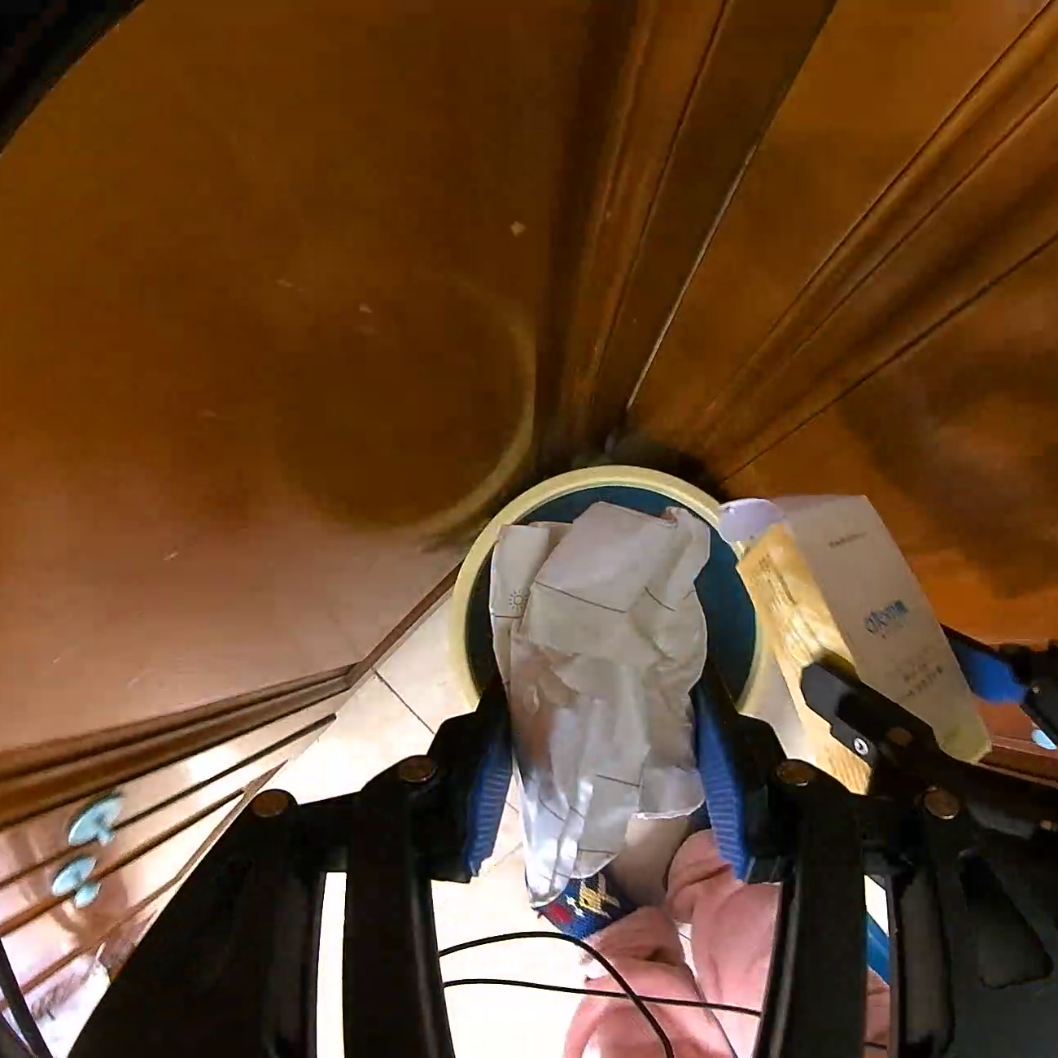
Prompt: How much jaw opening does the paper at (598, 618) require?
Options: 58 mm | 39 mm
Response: 39 mm

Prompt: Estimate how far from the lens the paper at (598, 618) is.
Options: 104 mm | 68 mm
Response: 104 mm

